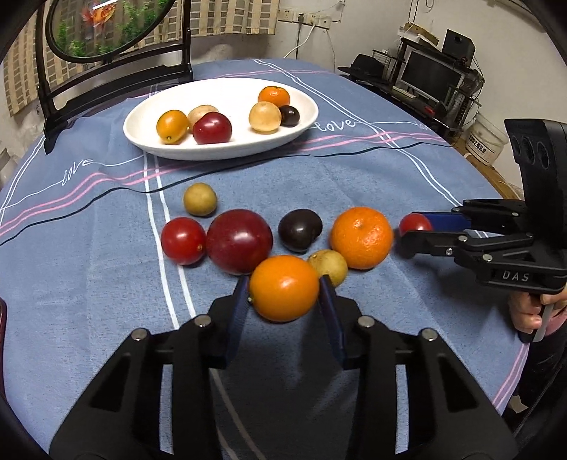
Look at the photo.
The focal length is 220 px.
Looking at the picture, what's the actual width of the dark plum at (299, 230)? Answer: 27 millimeters
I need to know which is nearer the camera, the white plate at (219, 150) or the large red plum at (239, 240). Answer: the large red plum
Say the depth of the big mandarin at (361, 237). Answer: 134 millimeters
